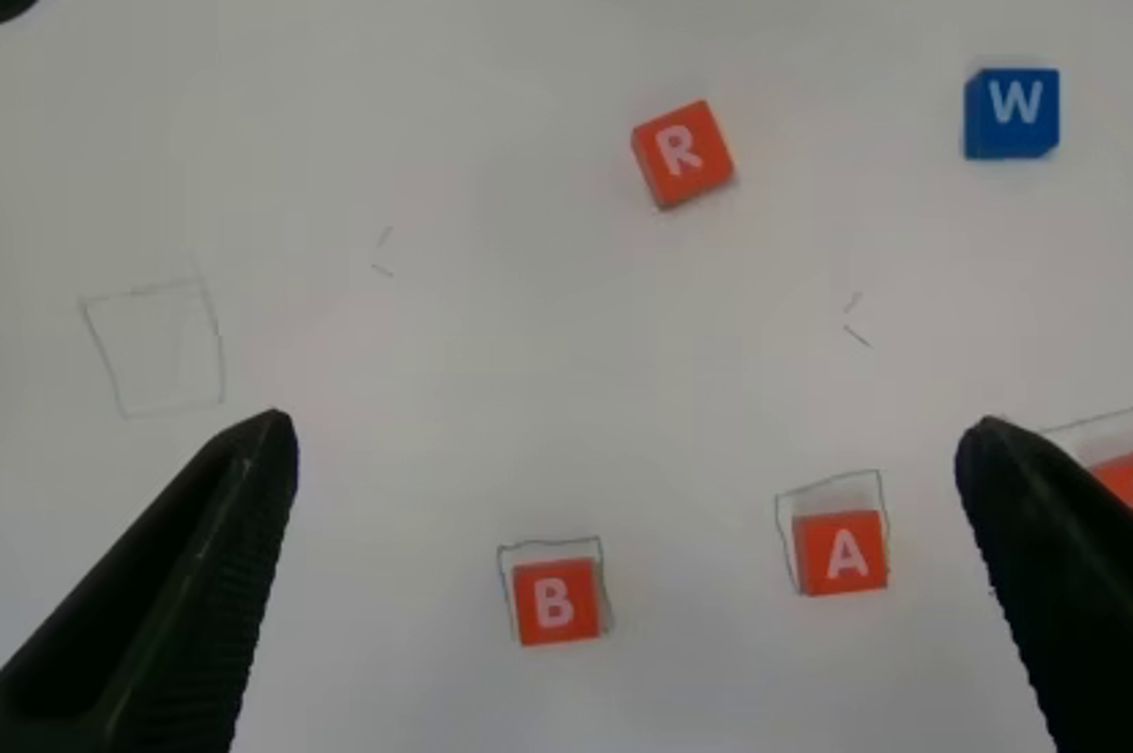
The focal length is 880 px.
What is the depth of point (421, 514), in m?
0.343
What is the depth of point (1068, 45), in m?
0.343
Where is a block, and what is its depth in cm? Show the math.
Location: (681, 145)
Endpoints: (642, 172), (722, 137)
Span in pixels = √((722 − 642)² + (172 − 137)²) = 87 px
Real span ≈ 3.3 cm
Distance from the camera = focal length × real span ÷ span in pixels = 880 × 3.3 ÷ 87 = 33.4 cm
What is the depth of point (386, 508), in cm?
34.3
